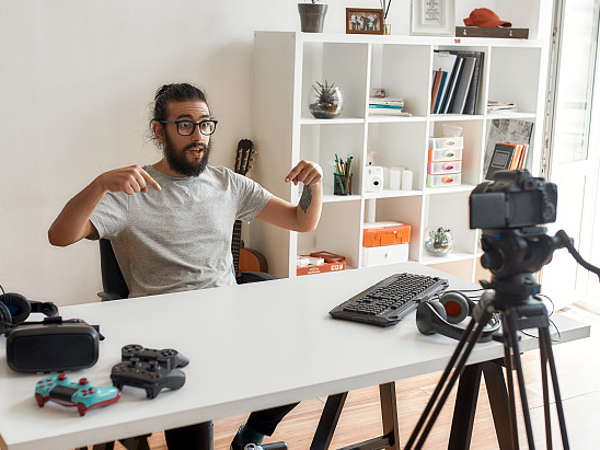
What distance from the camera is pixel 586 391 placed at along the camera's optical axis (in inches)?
131

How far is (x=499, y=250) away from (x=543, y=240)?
79mm

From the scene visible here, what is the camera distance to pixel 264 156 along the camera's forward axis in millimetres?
3635

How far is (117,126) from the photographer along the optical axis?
3421mm

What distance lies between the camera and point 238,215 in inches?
105

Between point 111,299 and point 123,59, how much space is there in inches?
55.6

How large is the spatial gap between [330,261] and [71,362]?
7.55 feet

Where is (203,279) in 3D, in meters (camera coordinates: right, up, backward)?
(-0.31, -0.17, -2.43)

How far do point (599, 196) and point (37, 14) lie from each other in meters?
3.22

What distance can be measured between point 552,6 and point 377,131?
116 centimetres

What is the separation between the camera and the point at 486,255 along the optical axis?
4.28 feet

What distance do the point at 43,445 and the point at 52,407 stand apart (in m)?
0.12

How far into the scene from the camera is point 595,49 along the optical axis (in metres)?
4.25

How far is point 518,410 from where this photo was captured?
302 centimetres

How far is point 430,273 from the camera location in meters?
2.40

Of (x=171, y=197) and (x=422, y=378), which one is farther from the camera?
(x=422, y=378)

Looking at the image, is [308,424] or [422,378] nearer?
[308,424]

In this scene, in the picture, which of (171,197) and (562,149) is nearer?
(171,197)

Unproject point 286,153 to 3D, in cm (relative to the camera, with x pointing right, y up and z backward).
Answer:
(-6, 32, -347)

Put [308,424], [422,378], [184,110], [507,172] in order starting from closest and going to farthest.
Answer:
[507,172]
[184,110]
[308,424]
[422,378]

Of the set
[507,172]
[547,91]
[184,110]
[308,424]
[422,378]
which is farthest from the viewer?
[547,91]

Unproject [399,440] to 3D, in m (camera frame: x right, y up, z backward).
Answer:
(0.33, -0.72, -2.57)

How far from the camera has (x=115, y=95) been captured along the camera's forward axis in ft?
11.1
